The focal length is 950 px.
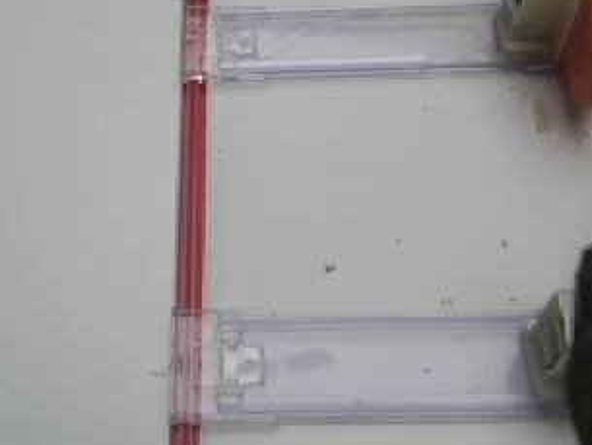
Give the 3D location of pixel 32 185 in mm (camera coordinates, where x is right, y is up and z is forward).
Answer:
(-101, 14, 358)

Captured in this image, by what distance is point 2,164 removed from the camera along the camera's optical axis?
361 millimetres

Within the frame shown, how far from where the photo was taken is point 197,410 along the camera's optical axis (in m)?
0.32

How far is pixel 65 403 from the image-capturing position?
0.32 m

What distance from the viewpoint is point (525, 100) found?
0.38 m

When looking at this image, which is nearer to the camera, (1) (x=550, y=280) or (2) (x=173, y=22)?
(1) (x=550, y=280)

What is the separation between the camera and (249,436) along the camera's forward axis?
32.1 cm

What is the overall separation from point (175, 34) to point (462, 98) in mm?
121

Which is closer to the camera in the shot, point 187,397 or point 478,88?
point 187,397

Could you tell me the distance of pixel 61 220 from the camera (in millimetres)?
352

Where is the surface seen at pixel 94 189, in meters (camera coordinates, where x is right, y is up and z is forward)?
(-0.077, 0.012, 0.358)

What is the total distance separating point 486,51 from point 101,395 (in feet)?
0.66

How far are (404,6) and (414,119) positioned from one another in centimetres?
5.7

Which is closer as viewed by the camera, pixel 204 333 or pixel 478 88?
pixel 204 333

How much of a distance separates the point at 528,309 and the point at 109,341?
145mm

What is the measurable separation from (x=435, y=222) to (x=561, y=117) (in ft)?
0.22

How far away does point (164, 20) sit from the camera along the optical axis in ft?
1.30

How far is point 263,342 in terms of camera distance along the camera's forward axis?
333 millimetres

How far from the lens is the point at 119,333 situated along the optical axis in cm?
33.4

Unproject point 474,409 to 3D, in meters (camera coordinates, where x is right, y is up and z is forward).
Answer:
(0.057, -0.059, 0.327)

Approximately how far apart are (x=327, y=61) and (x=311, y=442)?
15.2 centimetres
